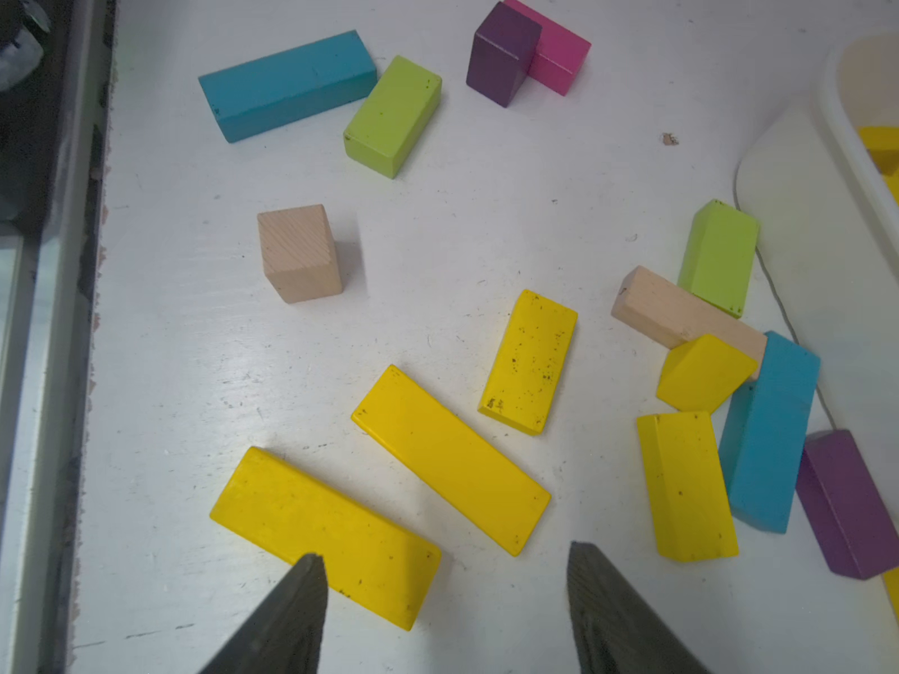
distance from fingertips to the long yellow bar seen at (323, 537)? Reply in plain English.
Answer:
It's 7.3 cm.
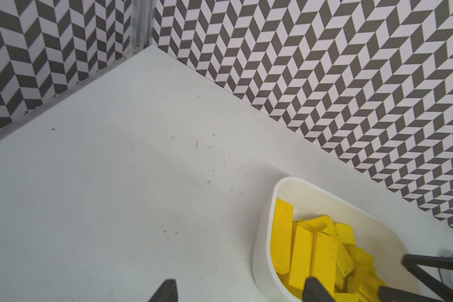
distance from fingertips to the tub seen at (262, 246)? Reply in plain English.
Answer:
It's 18.2 cm.
